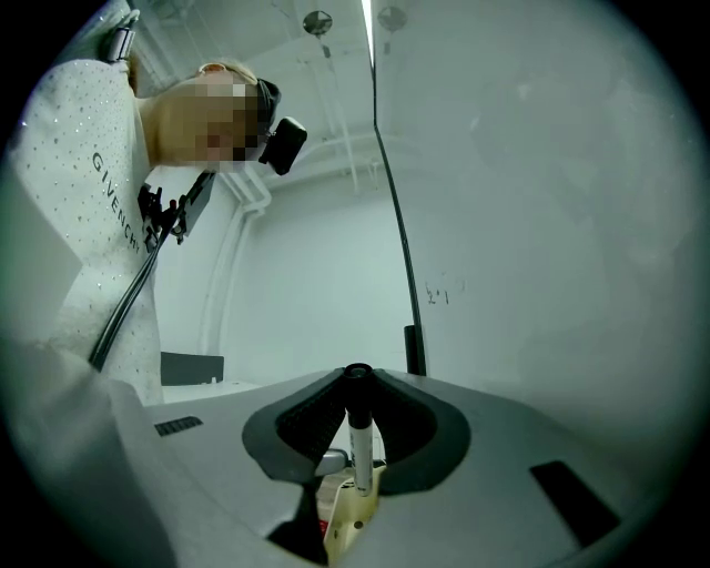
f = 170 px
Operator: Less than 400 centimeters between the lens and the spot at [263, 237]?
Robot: yes
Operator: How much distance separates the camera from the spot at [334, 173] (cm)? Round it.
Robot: The distance from the camera to the spot at [334, 173] is 230 centimeters.
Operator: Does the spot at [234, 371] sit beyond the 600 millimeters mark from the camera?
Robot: yes
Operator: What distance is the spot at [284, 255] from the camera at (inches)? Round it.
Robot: The spot at [284, 255] is at a depth of 76 inches.
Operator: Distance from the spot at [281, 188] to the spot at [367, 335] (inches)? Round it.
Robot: The real-world distance between the spot at [367, 335] and the spot at [281, 188] is approximately 103 inches.
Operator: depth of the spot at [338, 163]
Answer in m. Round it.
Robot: From the lens, the spot at [338, 163] is about 2.09 meters away.
